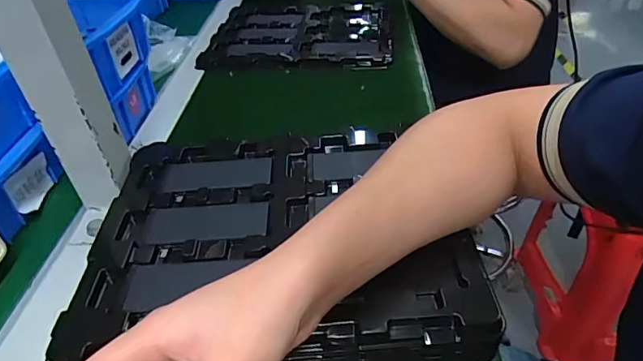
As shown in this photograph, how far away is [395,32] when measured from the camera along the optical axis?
0.683 metres

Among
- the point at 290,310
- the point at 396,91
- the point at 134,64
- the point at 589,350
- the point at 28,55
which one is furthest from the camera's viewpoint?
the point at 589,350

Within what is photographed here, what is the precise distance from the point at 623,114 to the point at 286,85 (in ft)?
1.413

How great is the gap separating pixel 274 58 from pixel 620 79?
0.440m

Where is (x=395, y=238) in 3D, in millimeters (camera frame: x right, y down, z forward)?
(45, 35, 275)

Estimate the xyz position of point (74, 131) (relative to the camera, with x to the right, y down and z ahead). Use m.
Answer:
(-0.195, -0.039, 0.361)

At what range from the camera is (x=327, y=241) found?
243 mm

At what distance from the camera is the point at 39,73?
1.076 feet

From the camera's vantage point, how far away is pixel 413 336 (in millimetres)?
275

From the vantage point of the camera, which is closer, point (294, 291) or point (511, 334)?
point (294, 291)

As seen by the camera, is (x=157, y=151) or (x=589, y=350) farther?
(x=589, y=350)

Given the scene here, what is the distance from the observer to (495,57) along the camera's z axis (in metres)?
0.660

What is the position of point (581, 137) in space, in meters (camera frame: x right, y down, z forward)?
(0.157, -0.026, 0.272)

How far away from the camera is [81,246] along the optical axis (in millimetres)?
388

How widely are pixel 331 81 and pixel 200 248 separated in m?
0.346

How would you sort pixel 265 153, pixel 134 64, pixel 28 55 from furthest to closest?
pixel 134 64
pixel 265 153
pixel 28 55

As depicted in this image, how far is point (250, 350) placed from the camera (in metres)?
0.207

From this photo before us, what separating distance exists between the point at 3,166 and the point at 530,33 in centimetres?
64.3

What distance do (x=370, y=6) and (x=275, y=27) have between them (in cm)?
15.9

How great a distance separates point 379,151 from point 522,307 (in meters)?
0.927

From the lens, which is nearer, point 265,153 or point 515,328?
point 265,153

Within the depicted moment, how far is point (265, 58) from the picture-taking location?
625mm

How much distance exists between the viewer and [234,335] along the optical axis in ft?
0.686
